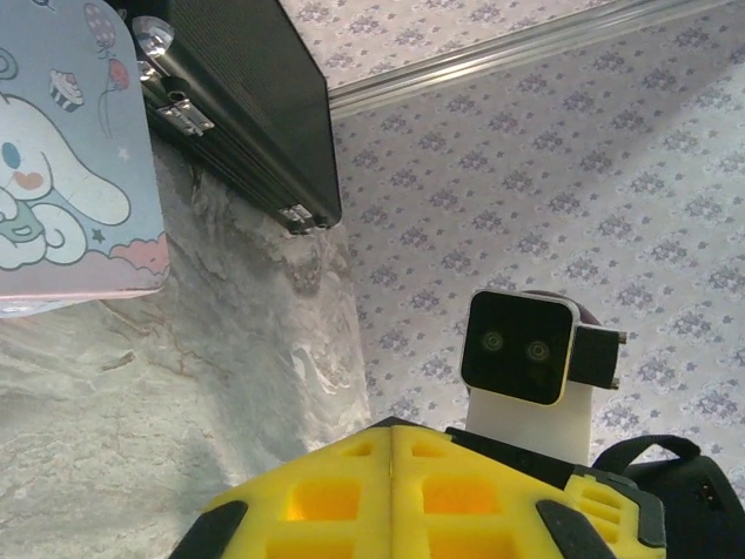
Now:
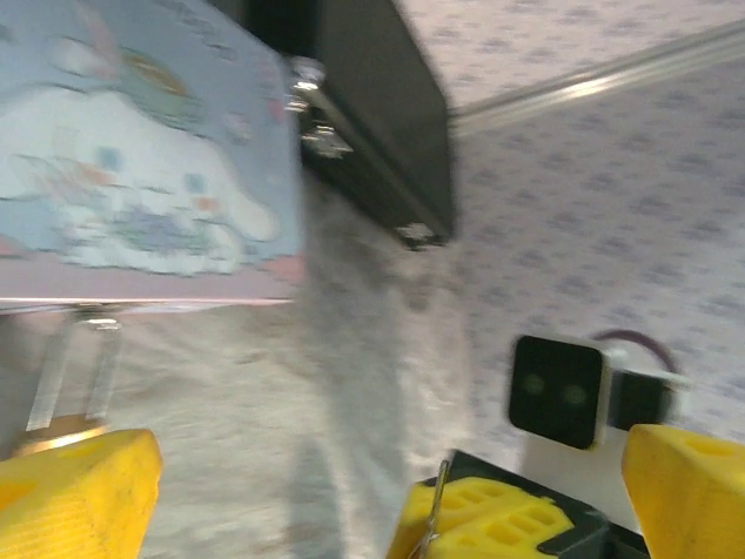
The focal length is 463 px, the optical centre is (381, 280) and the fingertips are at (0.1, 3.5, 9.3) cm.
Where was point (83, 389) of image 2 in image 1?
out of view
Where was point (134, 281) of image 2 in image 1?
out of view
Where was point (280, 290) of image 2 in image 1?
[139, 280]
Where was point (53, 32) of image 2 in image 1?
out of view
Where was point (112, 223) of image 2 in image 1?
out of view
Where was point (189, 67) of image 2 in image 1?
out of view
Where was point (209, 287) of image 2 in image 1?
[43, 280]
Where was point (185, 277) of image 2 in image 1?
[6, 270]
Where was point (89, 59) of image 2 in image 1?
out of view
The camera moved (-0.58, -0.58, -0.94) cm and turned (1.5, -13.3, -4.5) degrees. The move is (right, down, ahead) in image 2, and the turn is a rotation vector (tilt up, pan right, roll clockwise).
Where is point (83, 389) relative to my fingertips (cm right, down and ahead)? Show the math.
Match in image 1: out of view, so can't triangulate
Depth by eye ≈ 20.1 cm
Right of the camera ≈ -13.1 cm
Down from the camera ≈ 4.8 cm
From the fingertips = (right, down, depth) − fingertips = (-13.1, 4.8, 20.1) − (0.1, 3.5, 9.3) = (-13.2, 1.3, 10.8) cm
Would closing now pinch that exact spot? no
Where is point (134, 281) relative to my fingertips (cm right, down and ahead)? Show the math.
Match in image 1: out of view, so can't triangulate
Depth by eye ≈ 15.0 cm
Right of the camera = (x − centre x) × depth ÷ focal length = (134 − 381) × 15.0 ÷ 463 = -8.0 cm
Down from the camera = (y − centre y) × depth ÷ focal length = (281 − 280) × 15.0 ÷ 463 = 0.0 cm
From the fingertips = (right, down, depth) − fingertips = (-8.0, 0.0, 15.0) − (0.1, 3.5, 9.3) = (-8.1, -3.5, 5.7) cm
Would closing now pinch that exact spot? no
